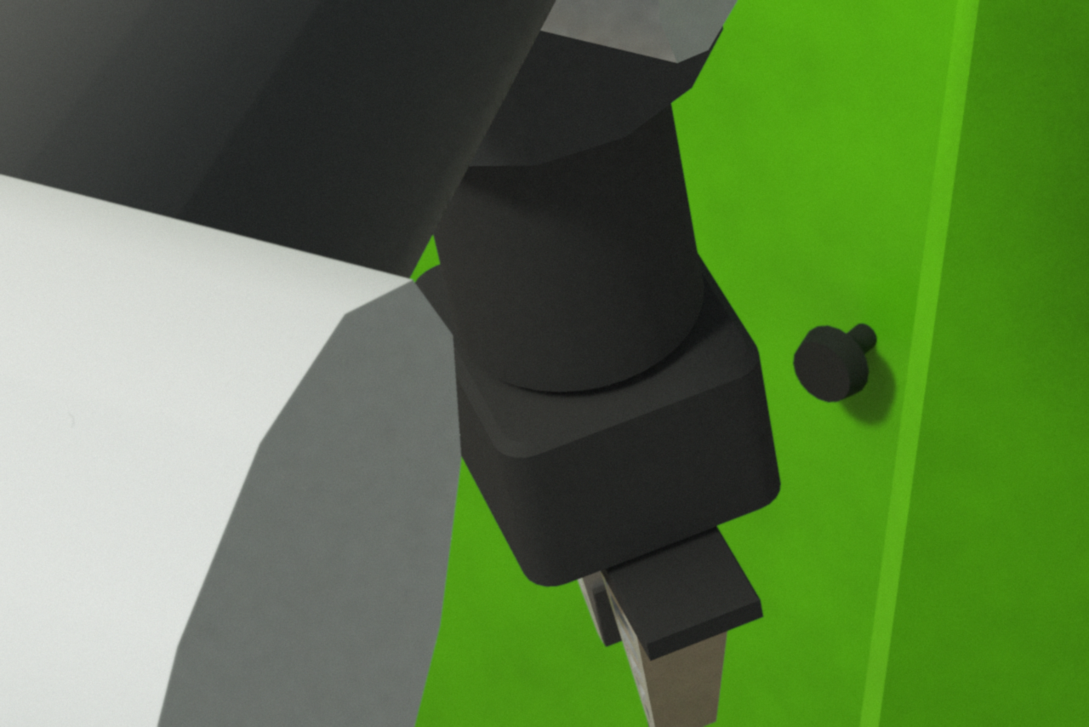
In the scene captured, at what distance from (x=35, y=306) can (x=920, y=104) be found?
0.999m

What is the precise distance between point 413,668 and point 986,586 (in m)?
0.668

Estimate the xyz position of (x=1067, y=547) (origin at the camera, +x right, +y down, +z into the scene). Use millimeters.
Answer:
(142, 50, 1112)

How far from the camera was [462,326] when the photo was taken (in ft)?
2.571

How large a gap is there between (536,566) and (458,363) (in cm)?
4.2

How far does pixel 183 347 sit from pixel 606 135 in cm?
33.4

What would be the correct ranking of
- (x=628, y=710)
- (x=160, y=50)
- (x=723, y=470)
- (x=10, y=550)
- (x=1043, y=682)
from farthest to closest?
(x=628, y=710) > (x=1043, y=682) > (x=723, y=470) > (x=160, y=50) > (x=10, y=550)

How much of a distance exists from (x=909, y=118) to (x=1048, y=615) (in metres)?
0.300

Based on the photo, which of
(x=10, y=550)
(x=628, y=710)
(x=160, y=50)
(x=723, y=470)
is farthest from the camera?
(x=628, y=710)

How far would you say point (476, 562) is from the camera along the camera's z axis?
5.379 ft

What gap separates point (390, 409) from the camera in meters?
0.424

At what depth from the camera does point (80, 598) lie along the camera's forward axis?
37.8 cm

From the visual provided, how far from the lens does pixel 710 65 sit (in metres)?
1.429

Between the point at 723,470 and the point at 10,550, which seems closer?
the point at 10,550

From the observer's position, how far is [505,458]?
777 millimetres

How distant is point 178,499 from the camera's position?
381 mm

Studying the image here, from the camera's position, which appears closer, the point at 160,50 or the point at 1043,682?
the point at 160,50

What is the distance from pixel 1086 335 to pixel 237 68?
605mm

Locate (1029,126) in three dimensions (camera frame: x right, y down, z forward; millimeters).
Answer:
(121, -59, 1019)

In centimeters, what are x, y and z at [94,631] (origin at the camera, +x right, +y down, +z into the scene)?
(-4.1, 2.5, 37.6)

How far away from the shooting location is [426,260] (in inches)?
61.85

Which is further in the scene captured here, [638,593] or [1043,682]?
[1043,682]

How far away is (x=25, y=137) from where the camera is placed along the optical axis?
45.4 cm
